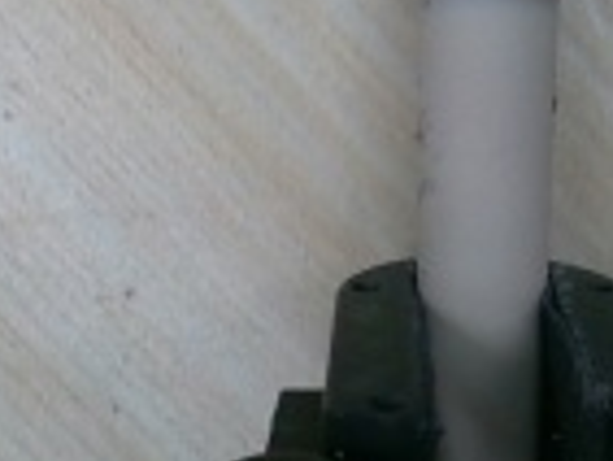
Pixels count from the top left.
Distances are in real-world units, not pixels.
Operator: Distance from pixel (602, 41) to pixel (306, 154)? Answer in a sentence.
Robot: That's roughly 1.5 inches.
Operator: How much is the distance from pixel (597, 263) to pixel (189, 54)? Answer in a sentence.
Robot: The distance is about 2.2 inches.
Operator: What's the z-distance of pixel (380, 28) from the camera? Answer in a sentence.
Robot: Its depth is about 4.4 inches.
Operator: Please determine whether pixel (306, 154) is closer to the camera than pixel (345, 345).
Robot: Nope.
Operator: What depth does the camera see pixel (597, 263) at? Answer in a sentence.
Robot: I'd say 4.4 inches.
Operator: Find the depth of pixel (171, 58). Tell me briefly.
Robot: 4.5 inches from the camera.
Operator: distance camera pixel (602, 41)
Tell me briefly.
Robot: Around 4.3 inches.
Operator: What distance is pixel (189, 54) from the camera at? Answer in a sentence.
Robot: It's roughly 4.5 inches from the lens.
